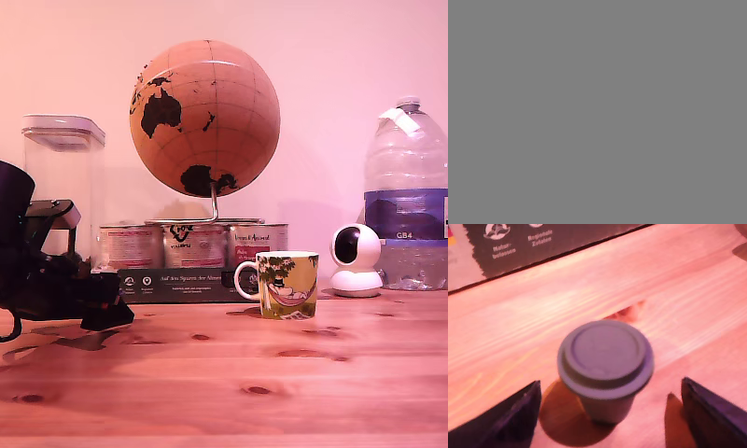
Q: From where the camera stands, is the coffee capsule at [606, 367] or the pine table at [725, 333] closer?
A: the coffee capsule
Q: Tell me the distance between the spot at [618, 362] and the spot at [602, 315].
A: 7.4 cm
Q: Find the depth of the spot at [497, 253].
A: 18.2 cm
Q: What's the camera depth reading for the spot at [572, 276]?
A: 19.6 cm
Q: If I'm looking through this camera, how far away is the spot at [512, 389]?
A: 14.2 cm
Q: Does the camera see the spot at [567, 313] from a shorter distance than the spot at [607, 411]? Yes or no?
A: no
